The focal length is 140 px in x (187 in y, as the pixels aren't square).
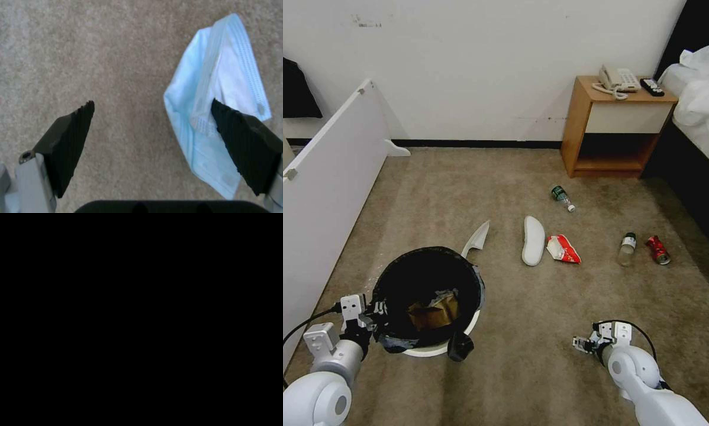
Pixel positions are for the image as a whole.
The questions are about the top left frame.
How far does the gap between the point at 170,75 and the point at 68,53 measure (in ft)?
0.37

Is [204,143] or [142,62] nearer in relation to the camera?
[204,143]

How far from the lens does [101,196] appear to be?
149 millimetres

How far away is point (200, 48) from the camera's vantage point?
0.14 metres

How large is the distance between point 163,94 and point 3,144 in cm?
18.0

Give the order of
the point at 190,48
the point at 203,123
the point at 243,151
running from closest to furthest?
the point at 243,151 < the point at 203,123 < the point at 190,48

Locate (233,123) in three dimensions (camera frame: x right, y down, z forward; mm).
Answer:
(63, 9, 98)

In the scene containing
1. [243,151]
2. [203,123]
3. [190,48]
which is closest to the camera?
[243,151]

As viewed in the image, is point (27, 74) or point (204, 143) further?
point (27, 74)

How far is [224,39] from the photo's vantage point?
132 mm

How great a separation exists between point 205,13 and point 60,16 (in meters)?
0.16

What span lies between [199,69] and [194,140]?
53mm

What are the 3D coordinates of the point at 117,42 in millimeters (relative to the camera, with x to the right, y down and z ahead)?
(-26, -51, 154)

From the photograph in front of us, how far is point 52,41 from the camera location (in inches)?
6.26

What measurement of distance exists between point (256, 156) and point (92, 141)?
5.38 inches

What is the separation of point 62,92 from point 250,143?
0.17 meters

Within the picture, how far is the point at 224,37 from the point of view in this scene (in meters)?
0.13

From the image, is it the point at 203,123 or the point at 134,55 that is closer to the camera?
the point at 203,123

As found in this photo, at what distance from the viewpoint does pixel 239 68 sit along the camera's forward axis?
13.8 centimetres

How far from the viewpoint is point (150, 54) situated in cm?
15.1

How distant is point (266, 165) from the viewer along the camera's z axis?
73 mm

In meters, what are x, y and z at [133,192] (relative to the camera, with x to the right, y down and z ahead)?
(-0.008, 0.066, 0.147)

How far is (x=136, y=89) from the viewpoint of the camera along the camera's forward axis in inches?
5.88
